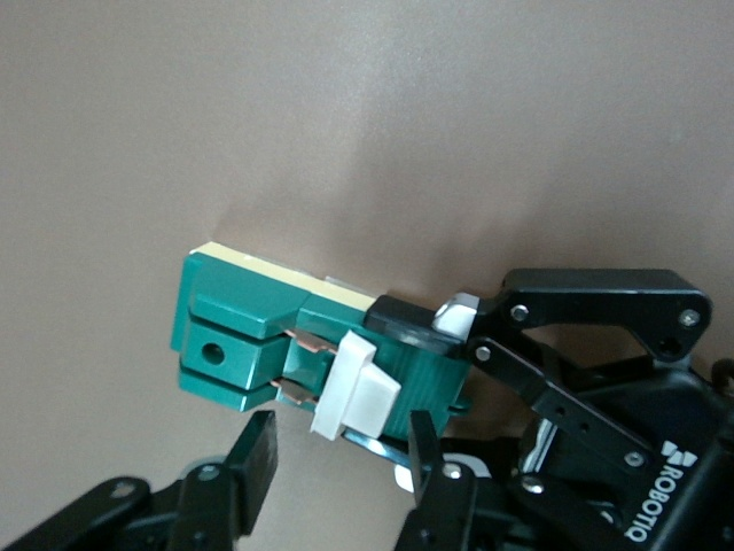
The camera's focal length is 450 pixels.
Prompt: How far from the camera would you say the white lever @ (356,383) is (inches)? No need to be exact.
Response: Maybe 6 inches.

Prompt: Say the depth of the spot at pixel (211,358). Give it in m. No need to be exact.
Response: 0.16 meters.

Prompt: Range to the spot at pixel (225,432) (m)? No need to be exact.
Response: About 0.22 meters from the camera.

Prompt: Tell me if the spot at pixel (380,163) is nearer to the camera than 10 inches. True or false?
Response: true

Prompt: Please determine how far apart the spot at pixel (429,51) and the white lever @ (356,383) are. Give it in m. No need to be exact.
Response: Approximately 0.12 meters.

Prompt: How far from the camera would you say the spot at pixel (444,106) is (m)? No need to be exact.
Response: Approximately 0.16 meters.

